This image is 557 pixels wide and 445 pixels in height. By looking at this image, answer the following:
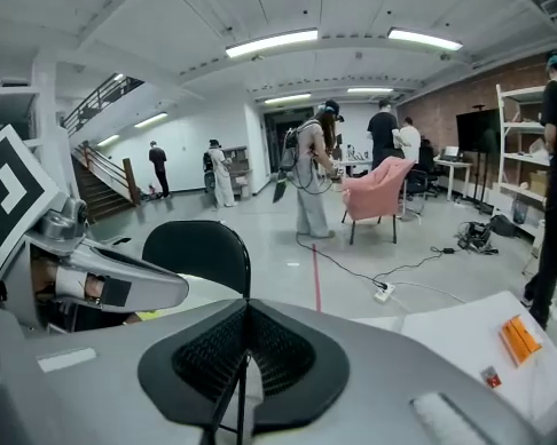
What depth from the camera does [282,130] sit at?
548.5 cm

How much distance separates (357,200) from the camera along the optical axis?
1.693 m

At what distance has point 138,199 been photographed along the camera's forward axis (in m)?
3.561

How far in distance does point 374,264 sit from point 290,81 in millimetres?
4564

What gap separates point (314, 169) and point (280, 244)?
2.899 feet

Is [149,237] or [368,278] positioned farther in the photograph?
[368,278]

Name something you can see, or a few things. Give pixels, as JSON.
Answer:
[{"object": "orange block", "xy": [519, 340]}]

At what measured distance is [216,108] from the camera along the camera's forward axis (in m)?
3.620

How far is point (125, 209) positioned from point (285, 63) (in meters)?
5.023

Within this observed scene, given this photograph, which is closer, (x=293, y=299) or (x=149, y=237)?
(x=149, y=237)

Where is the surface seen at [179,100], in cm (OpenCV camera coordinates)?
(-246.7, -321.0, 341.6)

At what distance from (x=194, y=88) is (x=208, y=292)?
13.916 ft

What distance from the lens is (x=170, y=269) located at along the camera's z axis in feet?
1.675

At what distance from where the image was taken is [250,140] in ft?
13.011

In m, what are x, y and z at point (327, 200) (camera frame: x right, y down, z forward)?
(0.960, -0.419, 3.391)

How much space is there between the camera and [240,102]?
3557 mm

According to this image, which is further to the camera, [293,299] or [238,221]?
[238,221]

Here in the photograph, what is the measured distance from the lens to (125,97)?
2.385 metres
